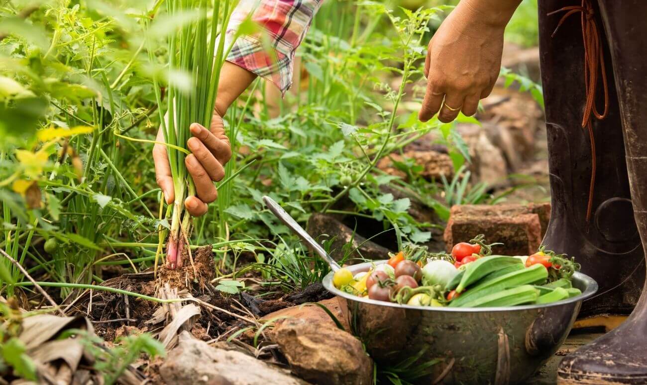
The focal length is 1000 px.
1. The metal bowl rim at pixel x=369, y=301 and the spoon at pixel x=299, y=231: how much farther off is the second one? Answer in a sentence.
Taking the metal bowl rim at pixel x=369, y=301 as the reference, the spoon at pixel x=299, y=231 is farther away by 16.1 cm.
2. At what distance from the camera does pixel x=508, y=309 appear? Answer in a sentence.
From where the picture was taken, pixel x=508, y=309 is about 94.0 cm away.
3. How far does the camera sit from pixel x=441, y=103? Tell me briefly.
The z-distance from the camera to pixel x=441, y=103 is 121.0 cm.
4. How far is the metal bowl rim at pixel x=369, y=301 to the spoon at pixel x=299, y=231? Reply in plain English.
Straight-line distance, the metal bowl rim at pixel x=369, y=301 to the spoon at pixel x=299, y=231: 18.5 cm.
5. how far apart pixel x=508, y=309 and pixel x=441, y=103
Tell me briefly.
Pixel x=508, y=309 and pixel x=441, y=103 are 34.9 cm apart.
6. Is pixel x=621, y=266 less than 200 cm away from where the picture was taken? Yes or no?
yes
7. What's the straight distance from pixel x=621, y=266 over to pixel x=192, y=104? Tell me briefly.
Pixel x=621, y=266 and pixel x=192, y=104 are 55.1 cm apart.
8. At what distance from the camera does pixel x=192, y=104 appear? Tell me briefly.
From the lens, pixel x=192, y=104 is about 109.0 cm away.
